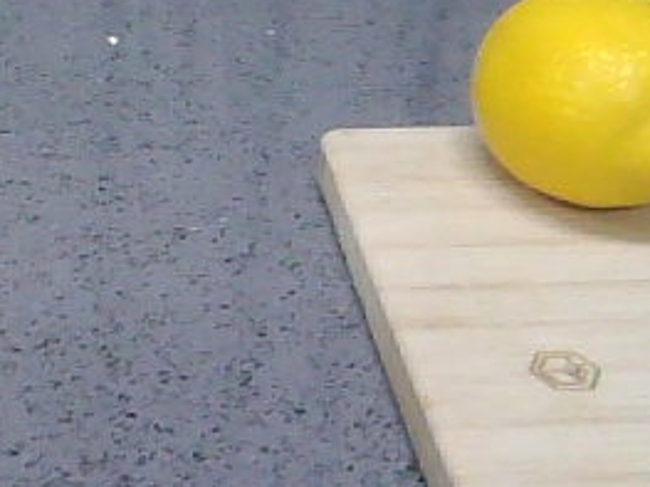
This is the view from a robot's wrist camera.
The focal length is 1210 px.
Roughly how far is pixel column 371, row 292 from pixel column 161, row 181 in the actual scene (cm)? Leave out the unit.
10.8

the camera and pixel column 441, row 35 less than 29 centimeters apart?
no

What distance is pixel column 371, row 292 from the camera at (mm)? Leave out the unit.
358

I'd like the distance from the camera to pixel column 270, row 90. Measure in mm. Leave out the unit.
501

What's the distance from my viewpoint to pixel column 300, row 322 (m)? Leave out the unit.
0.365

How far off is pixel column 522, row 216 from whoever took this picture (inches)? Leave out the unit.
15.4

